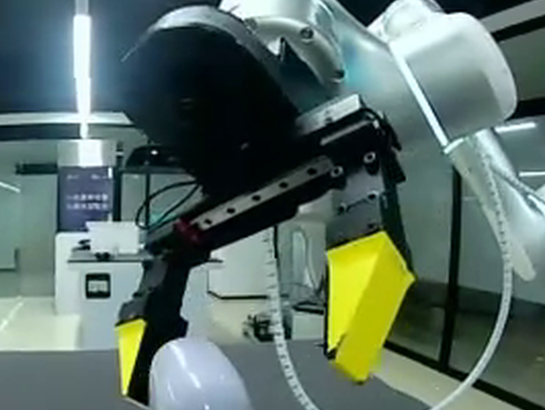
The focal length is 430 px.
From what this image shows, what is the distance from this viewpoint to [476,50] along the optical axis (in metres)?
0.292

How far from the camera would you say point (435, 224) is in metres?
2.919

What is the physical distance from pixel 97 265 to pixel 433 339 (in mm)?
2238

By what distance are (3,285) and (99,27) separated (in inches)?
116.88

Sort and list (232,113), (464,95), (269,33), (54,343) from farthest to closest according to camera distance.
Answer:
(54,343), (464,95), (269,33), (232,113)

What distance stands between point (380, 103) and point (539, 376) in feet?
7.422

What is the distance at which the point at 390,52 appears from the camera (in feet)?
1.078

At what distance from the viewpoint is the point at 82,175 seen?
3.784 meters

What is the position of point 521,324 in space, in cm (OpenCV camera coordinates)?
(145.0, 59.4, 211.5)

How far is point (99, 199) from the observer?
3.802m

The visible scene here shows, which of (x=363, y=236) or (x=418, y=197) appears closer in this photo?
(x=363, y=236)

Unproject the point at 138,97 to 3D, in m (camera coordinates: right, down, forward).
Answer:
(-0.058, -0.051, 0.185)

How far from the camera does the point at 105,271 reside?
2.301 metres

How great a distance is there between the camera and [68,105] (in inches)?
176.24

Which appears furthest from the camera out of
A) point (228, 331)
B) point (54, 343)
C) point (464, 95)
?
point (228, 331)

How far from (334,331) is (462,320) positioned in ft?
9.233

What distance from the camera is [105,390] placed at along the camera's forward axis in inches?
18.62

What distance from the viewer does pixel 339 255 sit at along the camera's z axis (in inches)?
5.02

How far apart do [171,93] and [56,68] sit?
4187 millimetres

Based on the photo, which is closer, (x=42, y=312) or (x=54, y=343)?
(x=54, y=343)

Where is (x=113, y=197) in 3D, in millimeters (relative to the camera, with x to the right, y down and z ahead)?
(-1467, -102, 3854)

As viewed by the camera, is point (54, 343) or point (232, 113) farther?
point (54, 343)

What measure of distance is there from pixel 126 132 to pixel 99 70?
1098 millimetres
